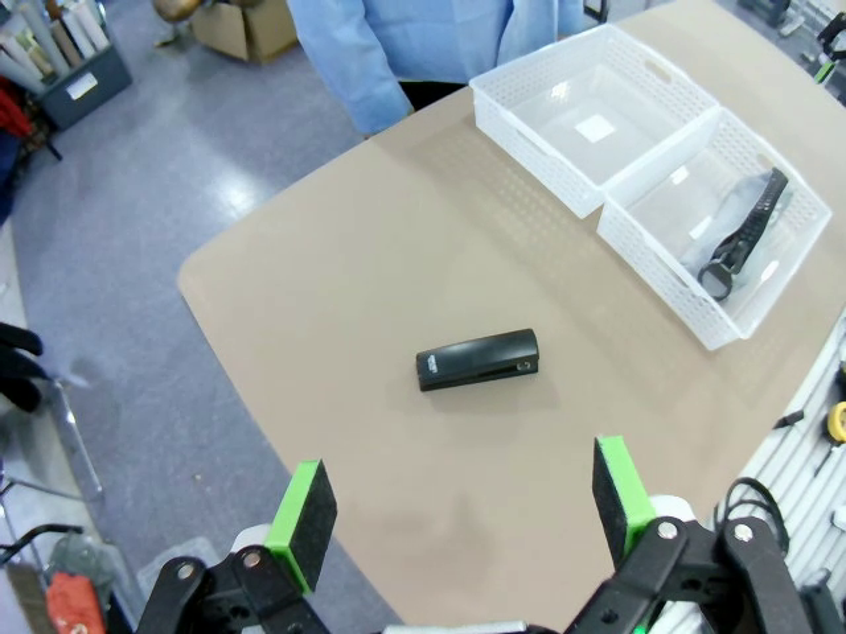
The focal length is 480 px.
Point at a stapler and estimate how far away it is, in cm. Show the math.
Location: (476, 361)
Edges: (416, 373), (538, 349)
Span in pixels = √((538 - 416)² + (373 - 349)²) = 124 px
True span ≈ 11.4 cm
Depth = focal length × true span / span in pixels = 480 × 11.4 / 124 = 44.1 cm
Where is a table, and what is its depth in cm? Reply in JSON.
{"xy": [332, 264], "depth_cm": 52.6}
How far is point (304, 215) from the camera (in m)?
0.552
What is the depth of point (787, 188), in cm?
46.9
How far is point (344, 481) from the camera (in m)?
0.439
